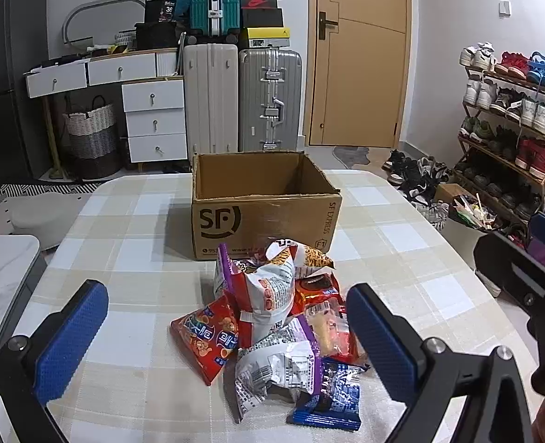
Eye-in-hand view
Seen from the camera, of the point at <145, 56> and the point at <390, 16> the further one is the point at <390, 16>.
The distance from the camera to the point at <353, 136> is 7.6 ft.
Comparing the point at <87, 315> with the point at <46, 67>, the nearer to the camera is the point at <87, 315>.
